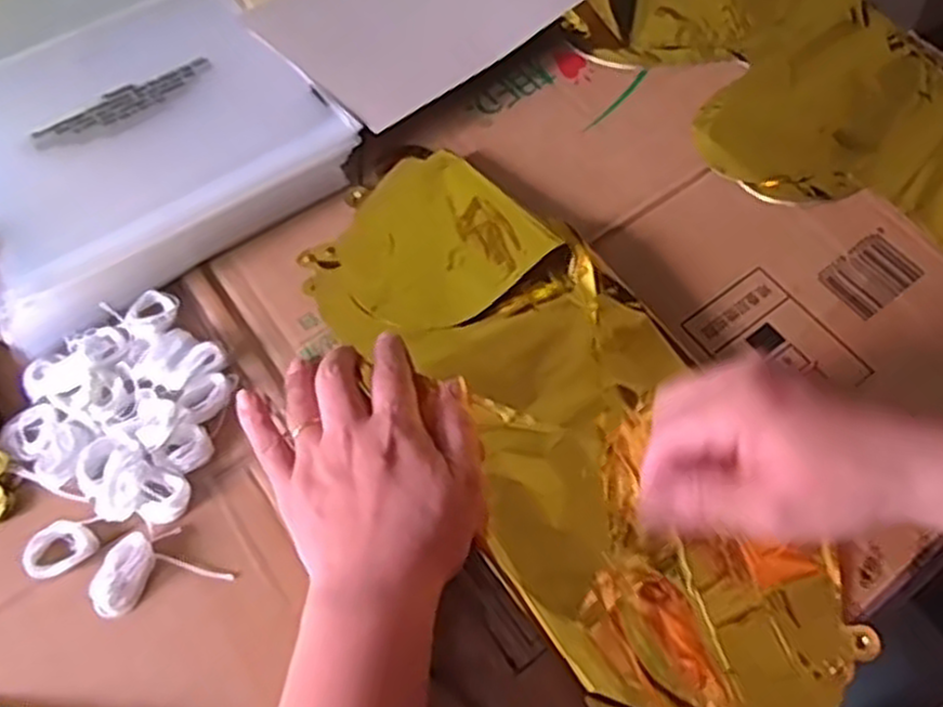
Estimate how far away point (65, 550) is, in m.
0.39
